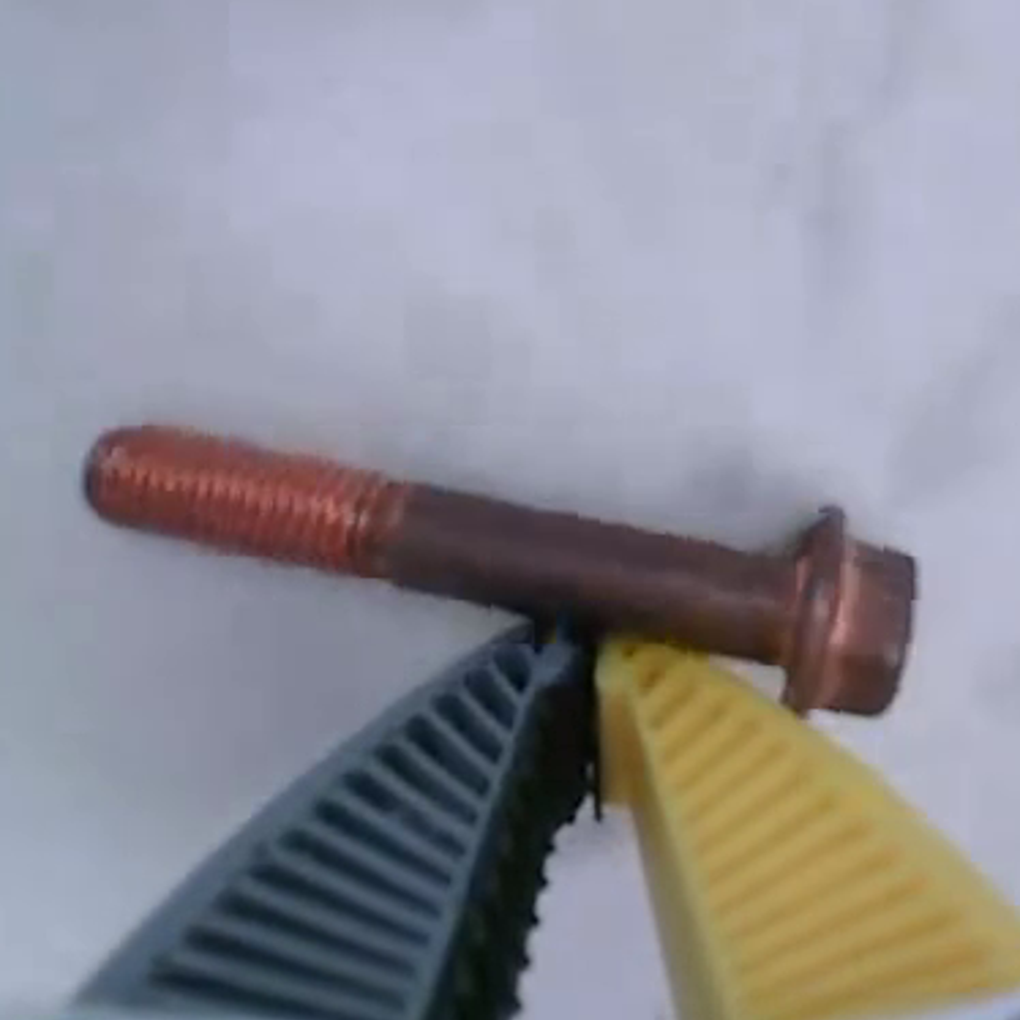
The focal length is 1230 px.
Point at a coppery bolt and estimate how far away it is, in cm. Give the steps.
Position in the image: (505, 549)
Endpoints: (140, 425), (911, 636)
Span in the image = √((911 − 140)² + (636 − 425)²) = 799 px
Real span ≈ 7.5 cm
Depth = focal length × real span / span in the image = 1230 × 7.5 / 799 = 11.5 cm
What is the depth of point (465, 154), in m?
0.107
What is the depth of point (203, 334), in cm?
11.4
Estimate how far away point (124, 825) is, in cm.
13.3
